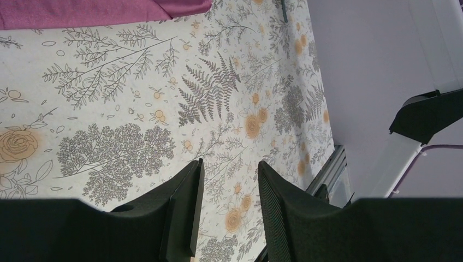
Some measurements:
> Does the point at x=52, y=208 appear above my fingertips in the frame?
No.
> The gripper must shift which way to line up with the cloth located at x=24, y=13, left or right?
left
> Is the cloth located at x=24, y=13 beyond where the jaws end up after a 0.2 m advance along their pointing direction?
No.
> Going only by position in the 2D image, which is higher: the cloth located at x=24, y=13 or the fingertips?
The cloth located at x=24, y=13.
